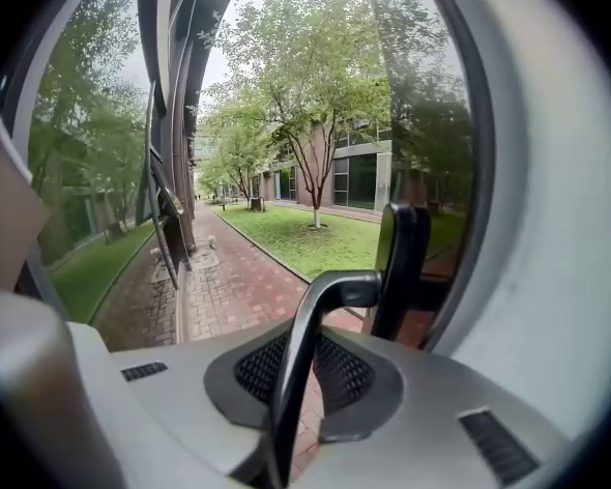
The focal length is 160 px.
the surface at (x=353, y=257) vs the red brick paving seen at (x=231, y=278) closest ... red brick paving seen at (x=231, y=278)
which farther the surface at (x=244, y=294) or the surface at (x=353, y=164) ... surface at (x=353, y=164)
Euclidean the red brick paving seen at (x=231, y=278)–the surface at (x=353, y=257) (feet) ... 7
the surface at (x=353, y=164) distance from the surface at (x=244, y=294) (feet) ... 23
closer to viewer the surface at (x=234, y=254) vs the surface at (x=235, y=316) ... surface at (x=235, y=316)
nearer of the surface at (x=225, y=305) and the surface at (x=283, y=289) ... surface at (x=225, y=305)
